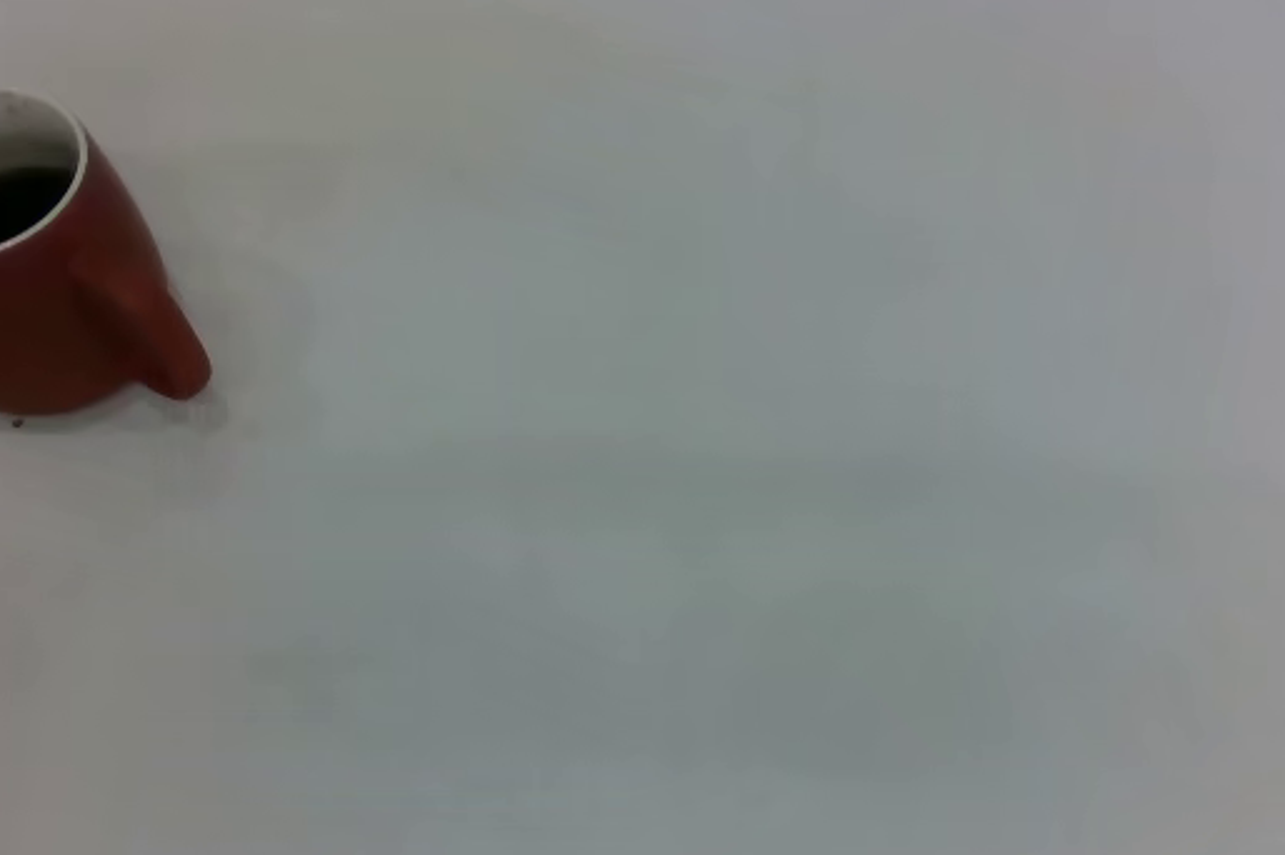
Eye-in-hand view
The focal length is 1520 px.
Which half of the photo, right or left, would you crop off to keep the cup at (53, 316)?
=> right
If only a small patch of counter is free, is the cup at (53, 316) the better one to put there rather than the pink handle at (131, 298)?
=> no
